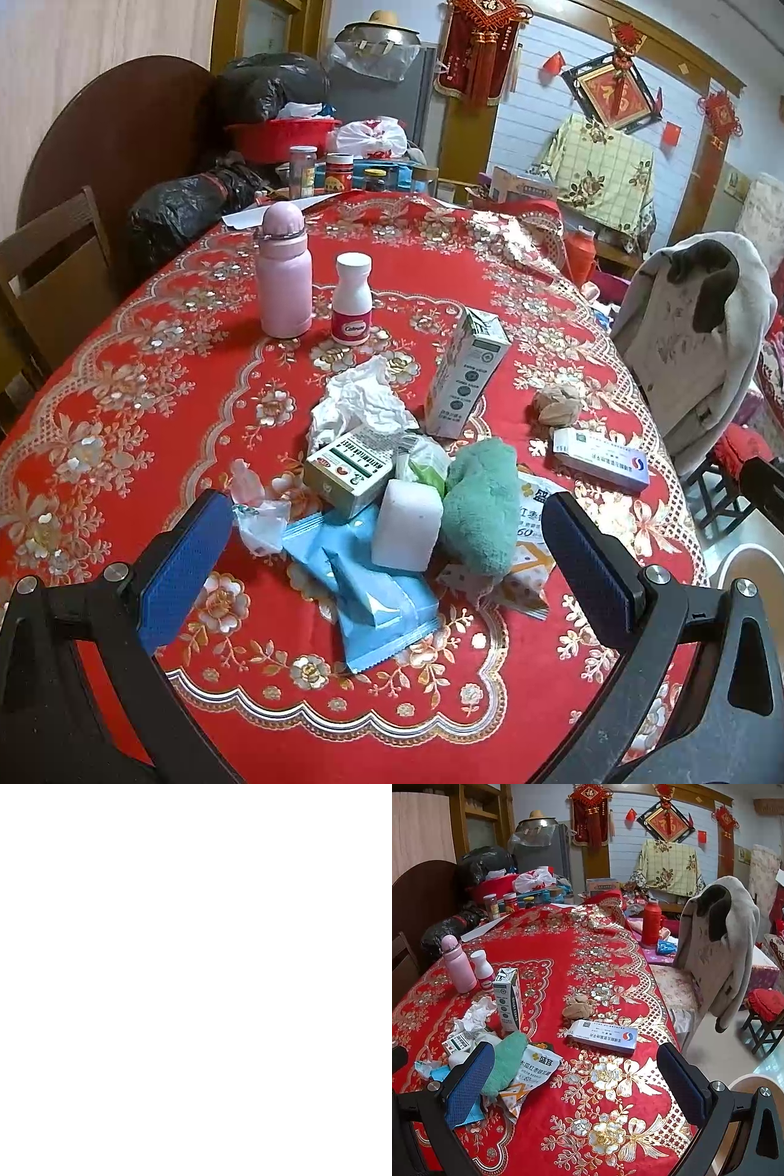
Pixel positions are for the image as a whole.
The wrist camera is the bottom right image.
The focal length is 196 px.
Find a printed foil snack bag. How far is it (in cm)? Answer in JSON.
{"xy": [533, 1067], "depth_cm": 29.0}
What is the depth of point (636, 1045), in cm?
32.6
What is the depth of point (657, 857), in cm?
201.5
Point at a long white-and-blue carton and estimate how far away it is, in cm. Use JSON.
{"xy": [603, 1037], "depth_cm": 32.7}
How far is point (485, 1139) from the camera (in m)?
0.205
